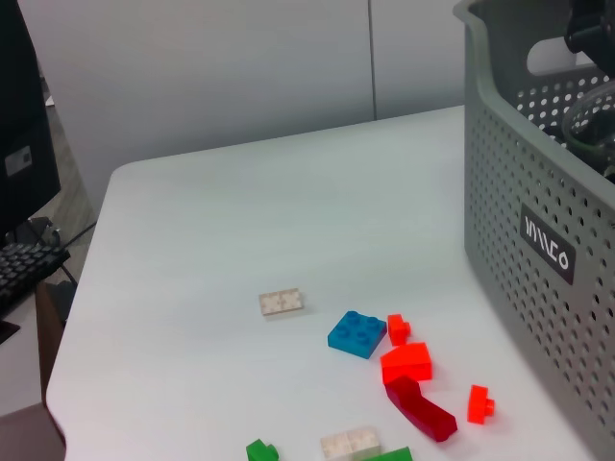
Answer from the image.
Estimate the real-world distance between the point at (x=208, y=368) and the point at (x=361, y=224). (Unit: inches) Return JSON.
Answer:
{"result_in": 8.1}
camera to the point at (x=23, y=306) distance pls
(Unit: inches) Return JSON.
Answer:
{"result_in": 33.3}
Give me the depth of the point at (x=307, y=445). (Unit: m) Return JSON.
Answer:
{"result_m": 0.346}
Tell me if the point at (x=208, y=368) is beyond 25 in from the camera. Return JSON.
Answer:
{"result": false}
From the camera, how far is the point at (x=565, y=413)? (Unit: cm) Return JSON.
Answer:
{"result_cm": 33.0}
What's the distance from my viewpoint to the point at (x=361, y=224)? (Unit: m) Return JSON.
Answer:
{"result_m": 0.543}
